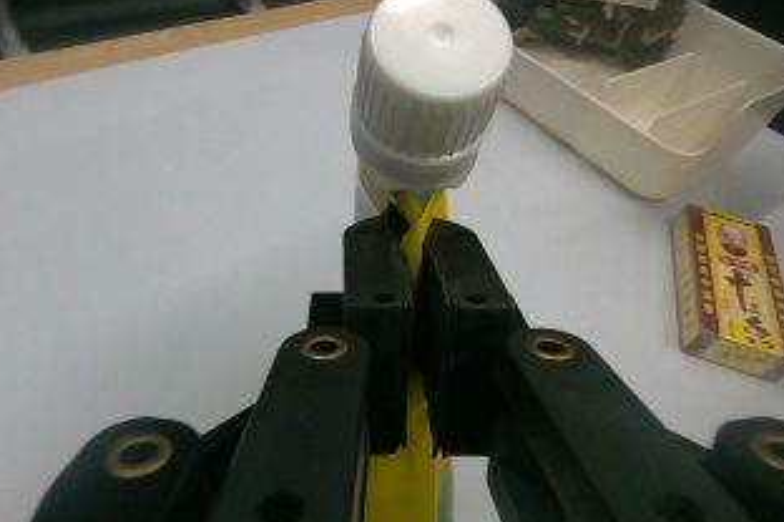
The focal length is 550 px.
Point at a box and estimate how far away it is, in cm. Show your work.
Pixel: (735, 309)
Endpoints: (679, 297), (782, 289)
Span in pixels = √((782 - 679)² + (297 - 289)²) = 103 px
True span ≈ 6.4 cm
Distance from the camera = focal length · true span / span in pixels = 550 · 6.4 / 103 = 34.2 cm
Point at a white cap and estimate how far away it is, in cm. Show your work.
Pixel: (438, 46)
Endpoints: (357, 77), (495, 100)
Span in pixels = √((495 - 357)² + (100 - 77)²) = 140 px
True span ≈ 2.3 cm
Distance from the camera = focal length · true span / span in pixels = 550 · 2.3 / 140 = 9.0 cm
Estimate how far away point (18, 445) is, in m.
0.24
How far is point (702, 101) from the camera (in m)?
0.40
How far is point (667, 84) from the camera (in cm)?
46.2
